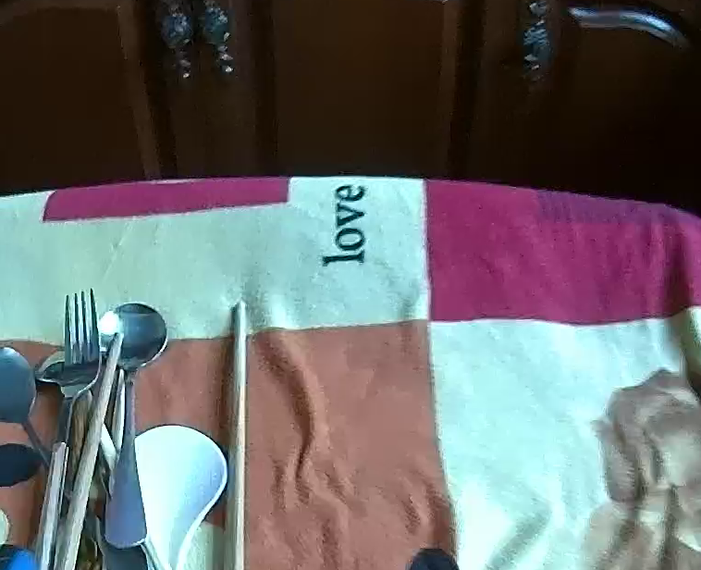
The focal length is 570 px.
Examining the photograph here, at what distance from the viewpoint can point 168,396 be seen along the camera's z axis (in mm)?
284

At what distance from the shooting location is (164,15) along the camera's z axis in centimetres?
62.4

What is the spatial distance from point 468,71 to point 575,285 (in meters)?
0.451

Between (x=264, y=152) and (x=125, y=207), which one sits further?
(x=264, y=152)

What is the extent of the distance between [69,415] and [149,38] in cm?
55.5

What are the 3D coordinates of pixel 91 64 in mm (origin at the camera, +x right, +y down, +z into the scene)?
(-310, -301, 647)

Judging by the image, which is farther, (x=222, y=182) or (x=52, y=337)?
(x=222, y=182)

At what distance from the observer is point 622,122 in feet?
2.455

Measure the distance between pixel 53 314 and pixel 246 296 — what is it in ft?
0.399

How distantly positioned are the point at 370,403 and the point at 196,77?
0.547 metres

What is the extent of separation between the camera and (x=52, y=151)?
2.329ft

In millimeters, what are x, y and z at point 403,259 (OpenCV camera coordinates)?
(32, -16, 343)

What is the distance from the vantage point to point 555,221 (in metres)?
0.365

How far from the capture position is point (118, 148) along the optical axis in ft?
2.378

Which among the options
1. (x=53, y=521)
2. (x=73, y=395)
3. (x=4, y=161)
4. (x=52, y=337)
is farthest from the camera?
(x=4, y=161)

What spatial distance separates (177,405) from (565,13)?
687 millimetres

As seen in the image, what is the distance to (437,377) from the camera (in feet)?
1.003

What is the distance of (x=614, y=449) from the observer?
27.8 cm

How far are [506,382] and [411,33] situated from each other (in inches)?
20.42

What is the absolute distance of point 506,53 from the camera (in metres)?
0.690

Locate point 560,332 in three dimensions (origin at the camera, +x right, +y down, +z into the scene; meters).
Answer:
(0.130, 0.023, 0.334)

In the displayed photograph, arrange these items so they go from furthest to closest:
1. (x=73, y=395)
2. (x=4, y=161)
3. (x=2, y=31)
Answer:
1. (x=4, y=161)
2. (x=2, y=31)
3. (x=73, y=395)

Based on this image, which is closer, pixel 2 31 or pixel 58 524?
pixel 58 524
